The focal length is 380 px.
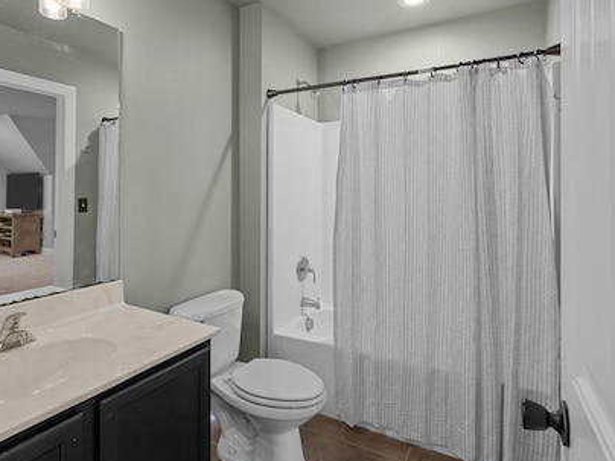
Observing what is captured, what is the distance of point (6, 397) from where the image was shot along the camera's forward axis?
1099 millimetres

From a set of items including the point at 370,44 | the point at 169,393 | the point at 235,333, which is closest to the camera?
the point at 169,393

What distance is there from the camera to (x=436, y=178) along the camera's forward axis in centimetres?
206

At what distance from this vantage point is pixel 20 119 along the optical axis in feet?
4.27

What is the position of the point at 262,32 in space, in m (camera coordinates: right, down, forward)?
(-0.30, -1.27, 2.33)

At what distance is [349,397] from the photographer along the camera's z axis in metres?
2.31

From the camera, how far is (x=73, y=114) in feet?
4.77

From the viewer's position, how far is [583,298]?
0.68 meters

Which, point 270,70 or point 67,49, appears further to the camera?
point 270,70

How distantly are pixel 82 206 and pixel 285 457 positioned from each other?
1.47 m

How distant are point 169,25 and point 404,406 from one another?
94.7 inches

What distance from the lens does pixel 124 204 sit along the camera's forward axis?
169cm

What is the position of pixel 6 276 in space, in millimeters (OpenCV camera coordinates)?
(-1084, 161, 1298)

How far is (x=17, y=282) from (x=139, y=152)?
29.3 inches

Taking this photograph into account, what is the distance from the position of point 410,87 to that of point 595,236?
1698 mm

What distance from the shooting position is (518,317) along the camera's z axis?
1940mm

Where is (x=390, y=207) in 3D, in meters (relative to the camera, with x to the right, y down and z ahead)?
(0.45, -0.14, 2.19)

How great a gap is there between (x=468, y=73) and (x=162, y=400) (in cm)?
199

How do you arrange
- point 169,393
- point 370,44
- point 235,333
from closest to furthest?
point 169,393
point 235,333
point 370,44

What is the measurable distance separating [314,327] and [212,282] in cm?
90

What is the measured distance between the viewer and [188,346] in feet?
4.18

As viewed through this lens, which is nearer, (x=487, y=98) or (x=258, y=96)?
(x=487, y=98)

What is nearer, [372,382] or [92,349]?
[92,349]
